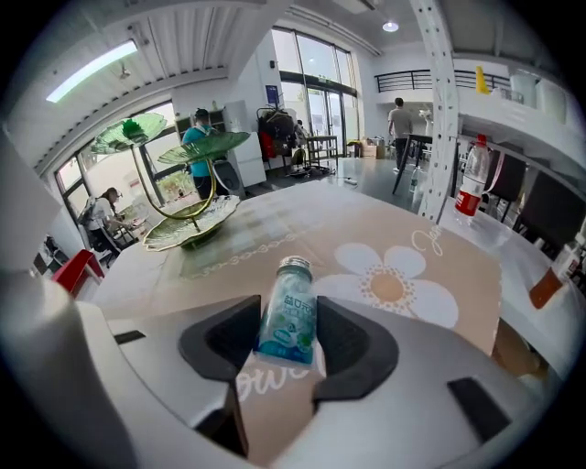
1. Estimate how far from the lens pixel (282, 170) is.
approximately 3.20m
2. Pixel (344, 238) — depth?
approximately 0.22m
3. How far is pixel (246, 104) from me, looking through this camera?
approximately 2.28m
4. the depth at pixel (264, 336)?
approximately 0.07m
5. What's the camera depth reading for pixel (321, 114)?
approximately 3.54m
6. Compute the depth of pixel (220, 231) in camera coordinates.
approximately 0.30m
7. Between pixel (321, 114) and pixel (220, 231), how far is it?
approximately 5.04m
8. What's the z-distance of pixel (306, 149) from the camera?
approximately 3.32m
